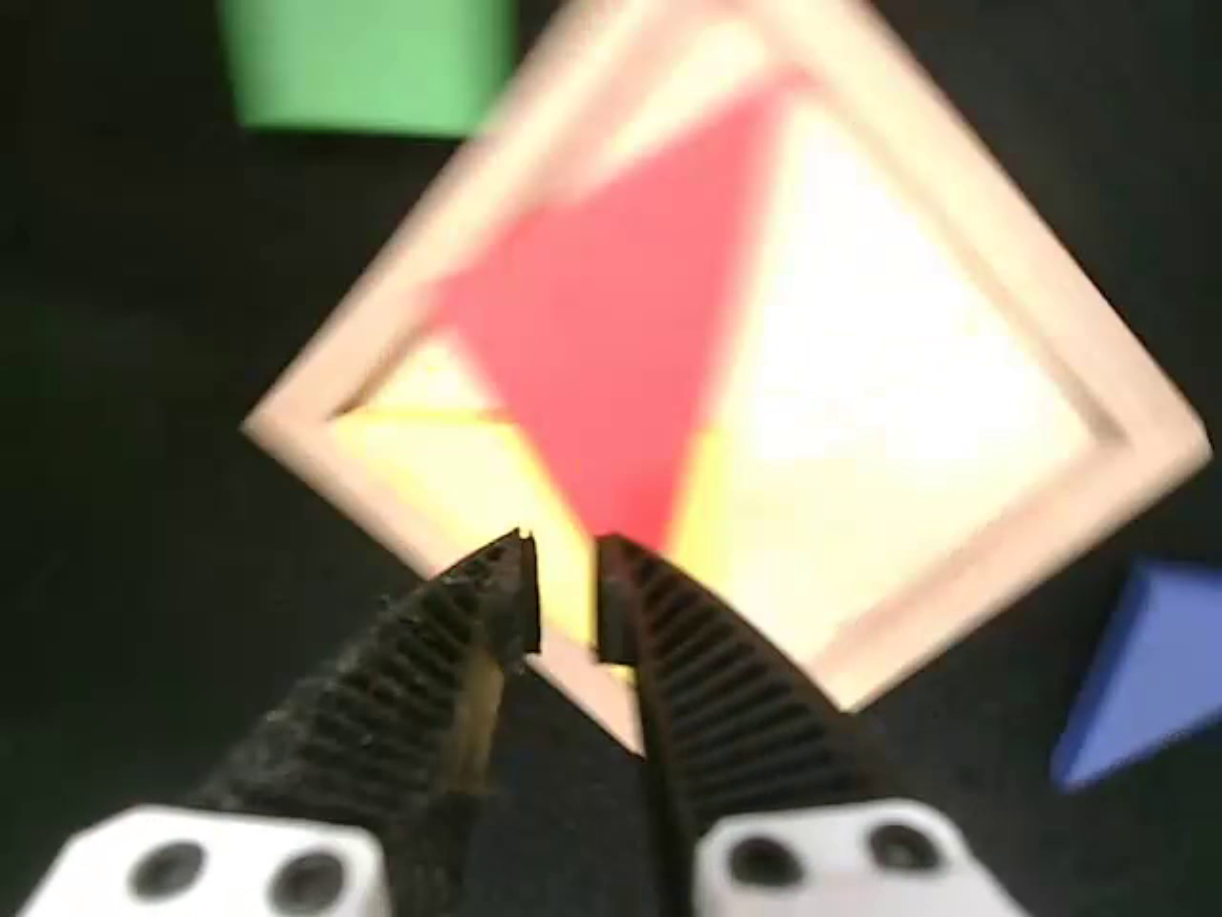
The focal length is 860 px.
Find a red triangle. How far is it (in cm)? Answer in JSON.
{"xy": [611, 325], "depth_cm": 15.4}
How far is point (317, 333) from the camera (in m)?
0.15
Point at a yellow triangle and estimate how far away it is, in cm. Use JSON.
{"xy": [449, 480], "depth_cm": 16.3}
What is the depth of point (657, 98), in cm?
14.2
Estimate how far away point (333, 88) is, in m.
0.14
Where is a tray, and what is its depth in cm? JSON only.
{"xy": [993, 287], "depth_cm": 15.2}
